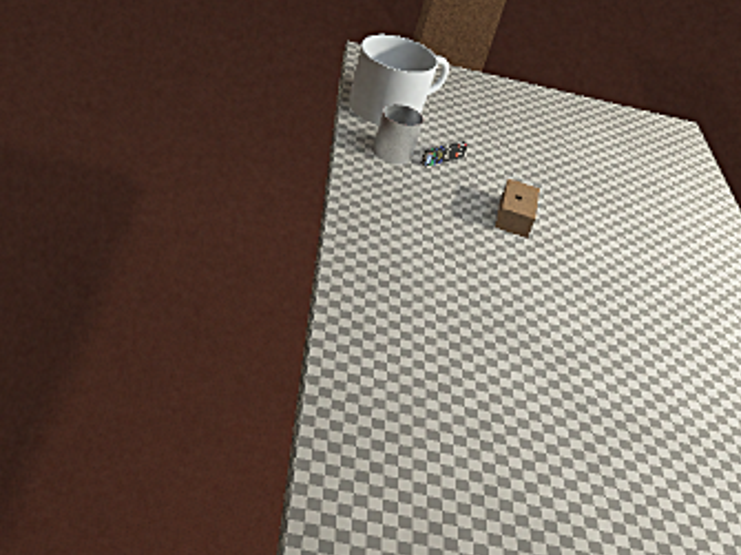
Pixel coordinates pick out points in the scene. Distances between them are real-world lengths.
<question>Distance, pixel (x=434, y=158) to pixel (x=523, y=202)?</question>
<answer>approx. 13 cm</answer>
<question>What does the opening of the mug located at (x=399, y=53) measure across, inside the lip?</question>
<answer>approx. 9 cm</answer>
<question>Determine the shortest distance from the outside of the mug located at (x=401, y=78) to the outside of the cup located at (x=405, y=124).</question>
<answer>approx. 3 cm</answer>
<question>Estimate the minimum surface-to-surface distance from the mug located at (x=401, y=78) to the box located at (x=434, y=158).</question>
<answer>approx. 7 cm</answer>
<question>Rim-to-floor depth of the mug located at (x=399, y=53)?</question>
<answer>approx. 8 cm</answer>
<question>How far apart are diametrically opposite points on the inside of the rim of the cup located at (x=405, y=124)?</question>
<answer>approx. 5 cm</answer>
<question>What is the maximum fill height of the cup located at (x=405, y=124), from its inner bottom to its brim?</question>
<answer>approx. 5 cm</answer>
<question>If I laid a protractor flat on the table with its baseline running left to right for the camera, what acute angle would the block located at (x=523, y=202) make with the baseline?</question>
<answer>approx. 78°</answer>
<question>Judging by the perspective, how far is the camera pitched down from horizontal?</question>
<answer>approx. 37°</answer>
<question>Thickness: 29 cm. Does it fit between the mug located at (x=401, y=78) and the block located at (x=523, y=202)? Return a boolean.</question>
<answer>false</answer>
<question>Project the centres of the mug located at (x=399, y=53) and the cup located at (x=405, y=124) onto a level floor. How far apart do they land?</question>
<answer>approx. 11 cm</answer>
